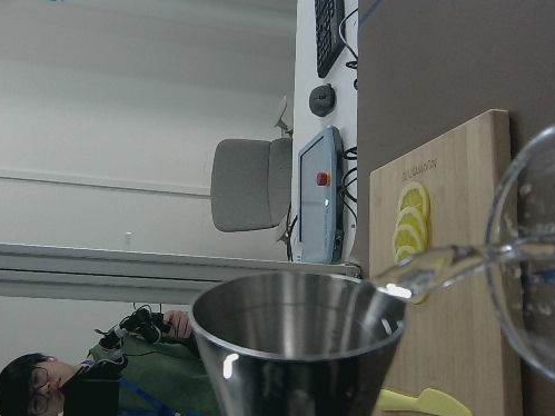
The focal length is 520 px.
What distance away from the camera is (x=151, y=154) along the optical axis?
8.595ft

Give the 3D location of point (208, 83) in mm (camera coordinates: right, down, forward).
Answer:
(-371, -668, 2769)

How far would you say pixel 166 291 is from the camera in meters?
0.63

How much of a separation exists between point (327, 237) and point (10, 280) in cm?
61.0

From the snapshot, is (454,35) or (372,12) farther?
(372,12)

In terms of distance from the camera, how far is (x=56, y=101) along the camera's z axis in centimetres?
254.9

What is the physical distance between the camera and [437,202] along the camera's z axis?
1.667 ft

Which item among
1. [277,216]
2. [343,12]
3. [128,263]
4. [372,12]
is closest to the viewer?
[128,263]

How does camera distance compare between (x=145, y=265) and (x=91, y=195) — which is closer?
(x=145, y=265)

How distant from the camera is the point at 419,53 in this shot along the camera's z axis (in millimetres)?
599

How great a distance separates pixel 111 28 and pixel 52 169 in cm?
81.7

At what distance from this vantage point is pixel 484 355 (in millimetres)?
424

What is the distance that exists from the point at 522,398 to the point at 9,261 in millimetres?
541

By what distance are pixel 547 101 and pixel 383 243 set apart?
25.7 cm

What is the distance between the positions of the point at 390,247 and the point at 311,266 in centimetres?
12.4

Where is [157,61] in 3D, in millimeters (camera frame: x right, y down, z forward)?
(-638, -777, 2720)

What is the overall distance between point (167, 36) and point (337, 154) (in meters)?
2.01

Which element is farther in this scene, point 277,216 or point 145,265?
point 277,216

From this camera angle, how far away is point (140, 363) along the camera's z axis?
1572 mm

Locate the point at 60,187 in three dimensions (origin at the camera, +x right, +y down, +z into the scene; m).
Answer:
(-1.057, -0.100, 2.476)

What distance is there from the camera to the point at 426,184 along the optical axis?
0.53 meters

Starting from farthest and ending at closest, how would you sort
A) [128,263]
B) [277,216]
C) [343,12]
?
[277,216]
[343,12]
[128,263]

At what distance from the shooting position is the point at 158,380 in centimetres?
155.3
